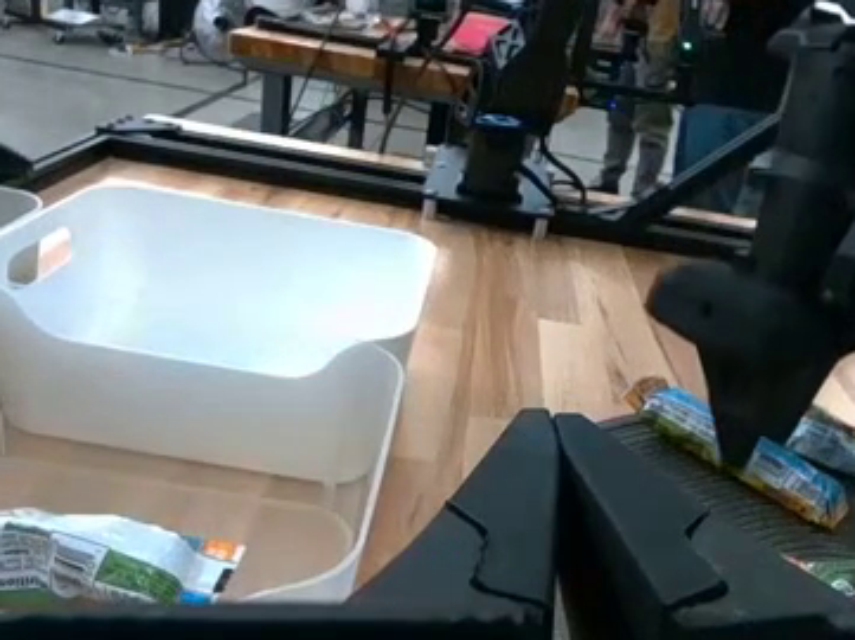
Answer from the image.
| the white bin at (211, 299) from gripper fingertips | 39 cm |
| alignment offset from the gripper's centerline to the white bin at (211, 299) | left by 18 cm / down by 9 cm |
